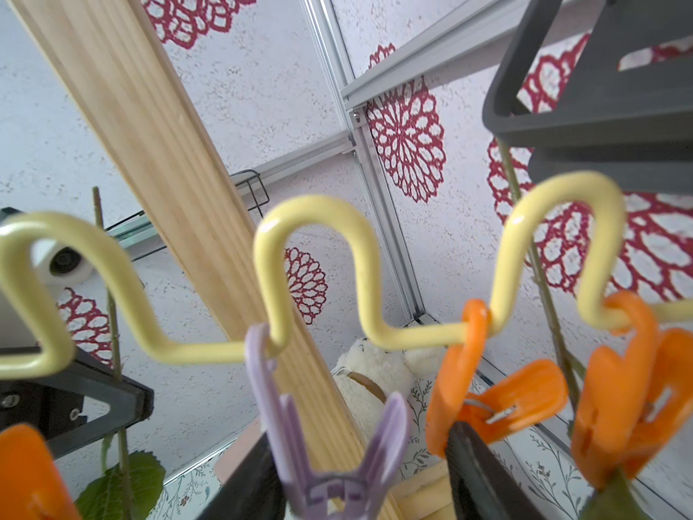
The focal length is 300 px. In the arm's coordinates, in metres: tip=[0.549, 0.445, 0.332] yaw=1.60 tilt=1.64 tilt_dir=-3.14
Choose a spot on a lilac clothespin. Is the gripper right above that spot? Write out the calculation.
Lilac clothespin: at (361, 486)
Where the gripper would land: (370, 440)
Offset right in the image ≈ -0.001 m
Offset up in the image ≈ -0.015 m
Image right, in the arm's axes = (cos(yaw), sin(yaw)) = (cos(1.60), sin(1.60)) = (-0.029, 1.000)
Image up, in the arm's axes = (-sin(yaw), cos(yaw)) = (-1.000, -0.029)
Move = offset right * image right + offset up * image up = -0.001 * (-0.029, 1.000) + (-0.015) * (-1.000, -0.029) = (0.015, -0.001) m
New position = tip + move = (0.549, 0.445) + (0.015, -0.001) = (0.564, 0.444) m
Length of the move = sqrt(0.015^2 + (-0.001)^2) = 0.015 m
Lined up (within 0.02 m)? 0.015 < 0.02, so yes
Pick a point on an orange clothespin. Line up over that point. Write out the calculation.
Orange clothespin: at (627, 441)
Where the gripper would land: (370, 440)
Offset right in the image ≈ 0.074 m
Offset up in the image ≈ -0.003 m
Image right, in the arm's axes = (cos(yaw), sin(yaw)) = (cos(1.60), sin(1.60)) = (-0.029, 1.000)
Image up, in the arm's axes = (-sin(yaw), cos(yaw)) = (-1.000, -0.029)
Move = offset right * image right + offset up * image up = 0.074 * (-0.029, 1.000) + (-0.003) * (-1.000, -0.029) = (0.001, 0.074) m
New position = tip + move = (0.549, 0.445) + (0.001, 0.074) = (0.550, 0.519) m
Length of the move = sqrt(0.001^2 + 0.074^2) = 0.074 m
Lined up before the move (within 0.02 m)? 0.074 >= 0.02, so no
